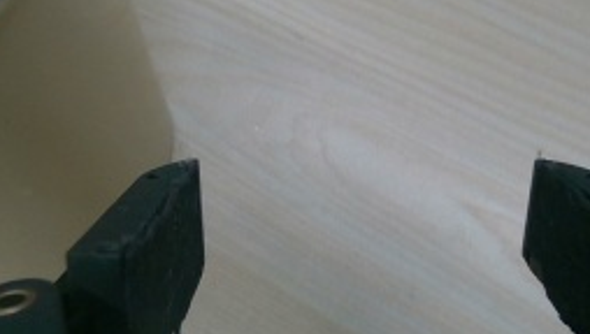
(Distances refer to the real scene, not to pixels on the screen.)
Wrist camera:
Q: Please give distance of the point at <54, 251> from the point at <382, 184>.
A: About 0.126 m apart.
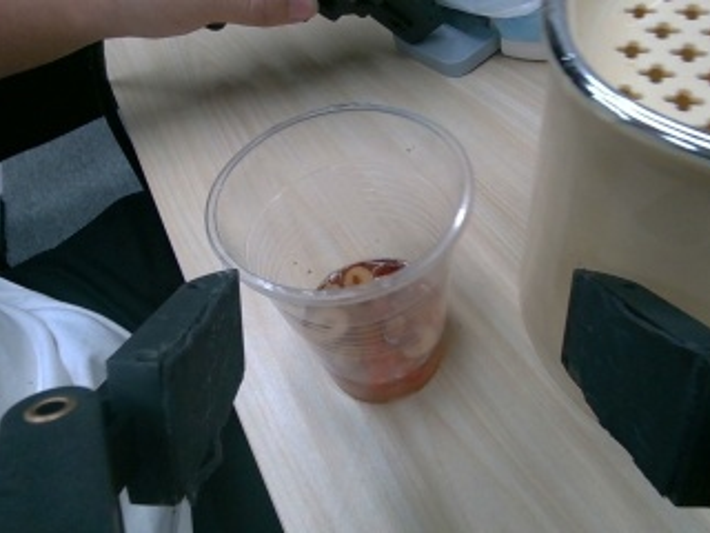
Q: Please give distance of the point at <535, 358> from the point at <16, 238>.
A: About 1.452 m apart.
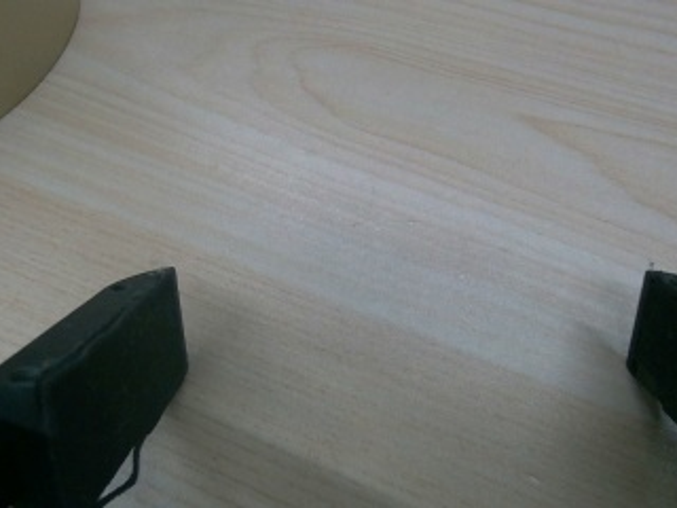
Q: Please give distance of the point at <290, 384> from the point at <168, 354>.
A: About 0.027 m apart.
